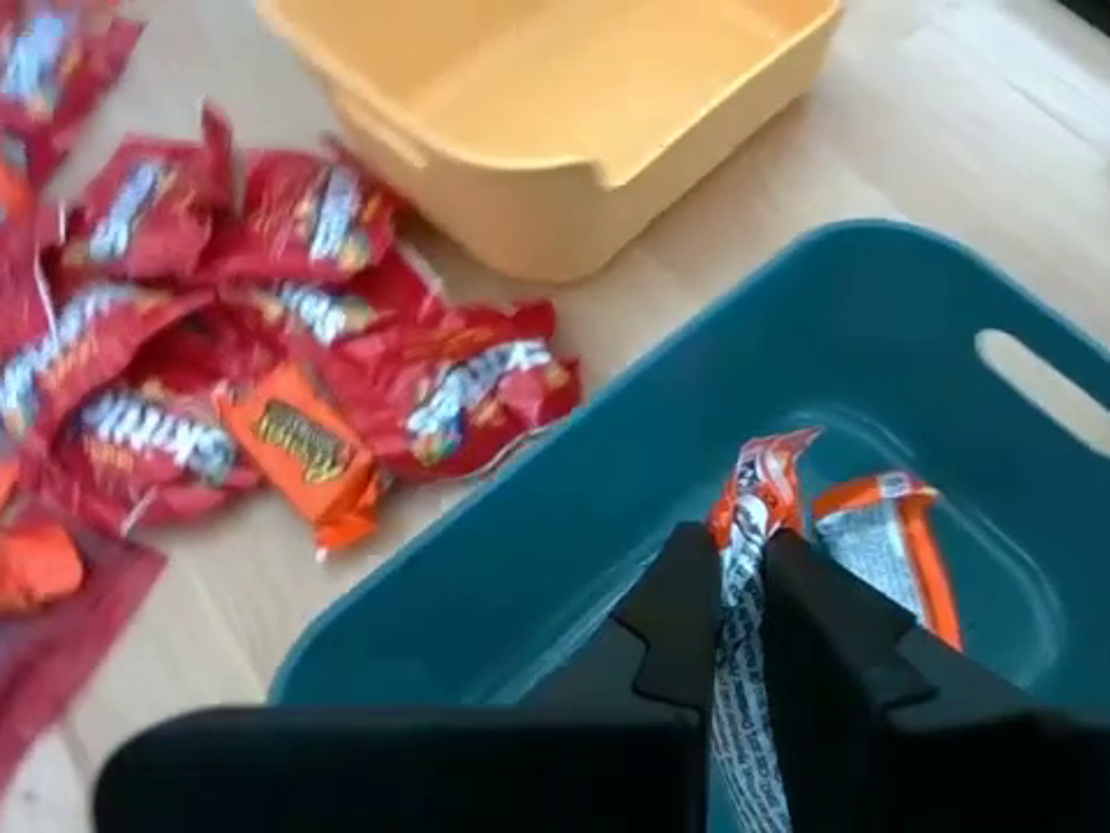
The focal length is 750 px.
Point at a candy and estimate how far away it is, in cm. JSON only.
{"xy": [301, 443], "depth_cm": 23.3}
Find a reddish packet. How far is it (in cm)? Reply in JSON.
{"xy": [3, 681], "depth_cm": 21.1}
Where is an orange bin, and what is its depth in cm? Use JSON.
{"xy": [542, 114], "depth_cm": 32.0}
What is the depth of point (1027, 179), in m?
0.316
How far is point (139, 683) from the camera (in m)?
0.218
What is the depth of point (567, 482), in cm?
18.4
